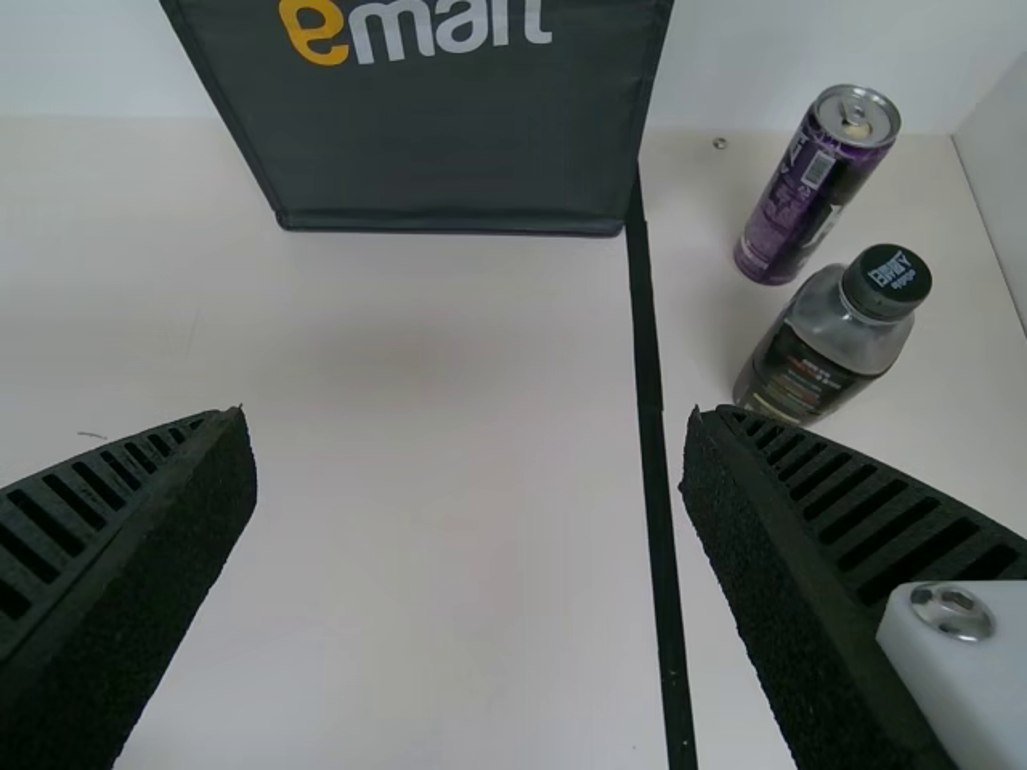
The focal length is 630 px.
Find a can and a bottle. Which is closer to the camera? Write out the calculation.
Can: pixel (846, 132), depth ≈ 39.1 cm
Bottle: pixel (840, 336), depth ≈ 35.1 cm
Compare the depths: 35.1 < 39.1
Answer: bottle
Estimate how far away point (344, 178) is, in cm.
47.7
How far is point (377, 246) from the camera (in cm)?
52.9
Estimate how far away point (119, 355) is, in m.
0.482
